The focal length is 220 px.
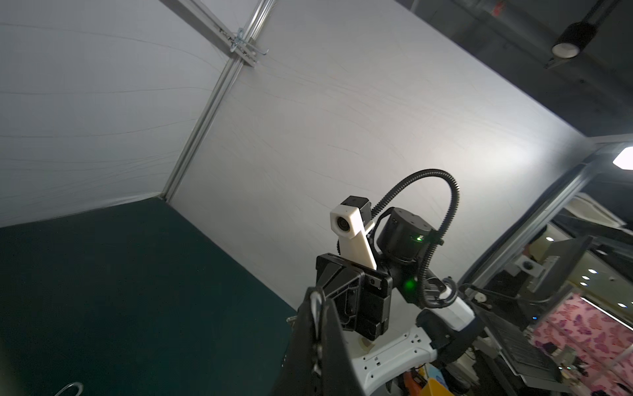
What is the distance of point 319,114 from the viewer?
0.735 m

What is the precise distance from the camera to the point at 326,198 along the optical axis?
766 millimetres

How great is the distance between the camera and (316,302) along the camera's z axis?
3.60 inches

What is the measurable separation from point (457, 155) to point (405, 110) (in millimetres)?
202

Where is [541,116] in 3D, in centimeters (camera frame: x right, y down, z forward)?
(64.7, -19.1, 62.4)

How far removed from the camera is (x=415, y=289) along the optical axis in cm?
32.5

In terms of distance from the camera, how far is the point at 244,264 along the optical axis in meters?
0.857

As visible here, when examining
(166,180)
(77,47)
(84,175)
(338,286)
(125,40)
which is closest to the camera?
(338,286)

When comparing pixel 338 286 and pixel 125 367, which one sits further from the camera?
pixel 125 367

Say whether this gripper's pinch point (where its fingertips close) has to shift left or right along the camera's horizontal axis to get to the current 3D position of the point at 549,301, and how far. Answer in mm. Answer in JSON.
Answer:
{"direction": "right", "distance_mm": 514}

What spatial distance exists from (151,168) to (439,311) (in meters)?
0.871

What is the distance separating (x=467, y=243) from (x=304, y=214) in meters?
0.534

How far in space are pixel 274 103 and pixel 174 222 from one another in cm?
51.0

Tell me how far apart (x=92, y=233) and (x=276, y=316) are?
534 millimetres

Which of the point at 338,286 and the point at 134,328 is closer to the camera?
the point at 338,286

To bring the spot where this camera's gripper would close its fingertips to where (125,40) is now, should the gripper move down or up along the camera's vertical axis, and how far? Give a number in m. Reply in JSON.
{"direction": "up", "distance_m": 0.331}

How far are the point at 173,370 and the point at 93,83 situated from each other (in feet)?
1.824

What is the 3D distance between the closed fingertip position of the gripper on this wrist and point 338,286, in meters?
0.167

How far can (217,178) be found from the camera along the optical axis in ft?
2.726

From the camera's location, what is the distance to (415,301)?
0.332 m

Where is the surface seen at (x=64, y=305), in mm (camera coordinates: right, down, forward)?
(-463, 203, 414)

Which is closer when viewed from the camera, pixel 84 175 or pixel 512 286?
pixel 84 175

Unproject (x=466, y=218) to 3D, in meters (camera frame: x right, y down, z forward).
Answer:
(0.482, 0.085, 0.694)

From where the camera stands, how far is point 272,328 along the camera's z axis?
655 millimetres

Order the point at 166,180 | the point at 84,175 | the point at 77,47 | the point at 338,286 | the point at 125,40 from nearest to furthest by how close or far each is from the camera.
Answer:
1. the point at 338,286
2. the point at 77,47
3. the point at 125,40
4. the point at 84,175
5. the point at 166,180

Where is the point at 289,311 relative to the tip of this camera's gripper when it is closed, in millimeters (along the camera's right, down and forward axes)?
(-78, 334, 662)

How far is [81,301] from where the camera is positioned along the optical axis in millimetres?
433
